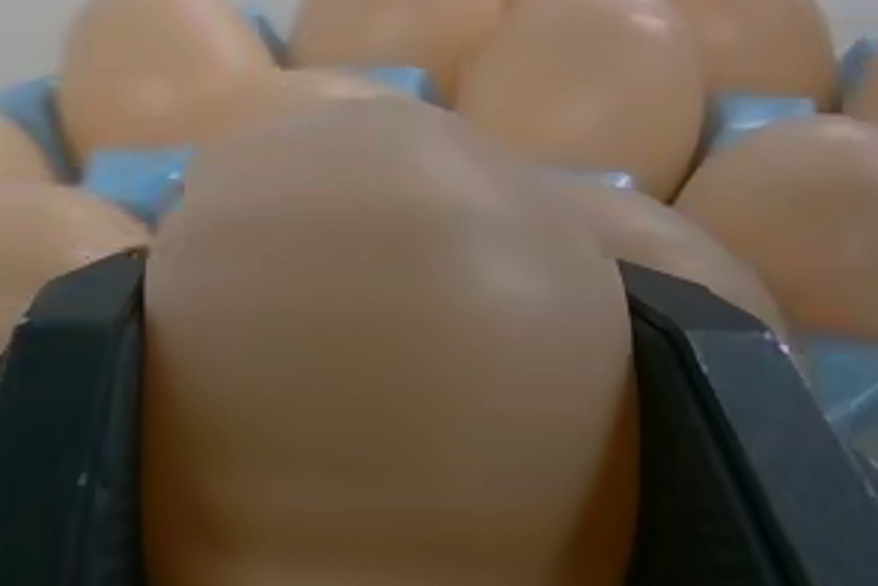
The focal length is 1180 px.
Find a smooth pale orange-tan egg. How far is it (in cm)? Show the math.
Position in the image: (388, 403)
Endpoints: (144, 416), (635, 416)
Size in pixels = 635 - 144 = 491 px
Actual size: about 3.3 cm
Distance = focal length * actual size / size in pixels = 1180 * 3.3 / 491 = 7.9 cm
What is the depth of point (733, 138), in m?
0.19
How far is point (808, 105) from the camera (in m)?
0.19
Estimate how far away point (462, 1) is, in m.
0.20
